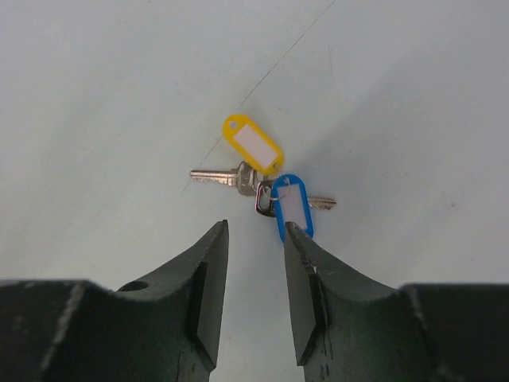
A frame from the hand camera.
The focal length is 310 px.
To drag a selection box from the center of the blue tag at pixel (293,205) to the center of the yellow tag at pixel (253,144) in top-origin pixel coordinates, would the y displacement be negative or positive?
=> negative
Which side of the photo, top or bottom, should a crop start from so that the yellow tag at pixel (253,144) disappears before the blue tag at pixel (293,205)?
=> top
